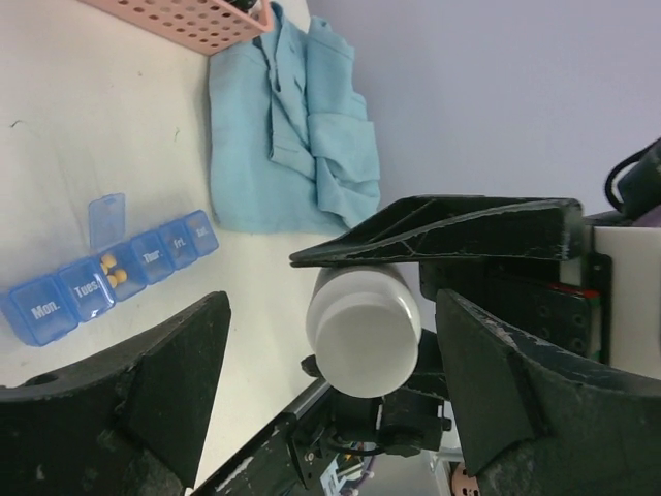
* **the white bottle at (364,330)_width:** 2 inches.
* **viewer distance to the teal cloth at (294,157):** 21 inches.
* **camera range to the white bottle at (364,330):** 6 inches.
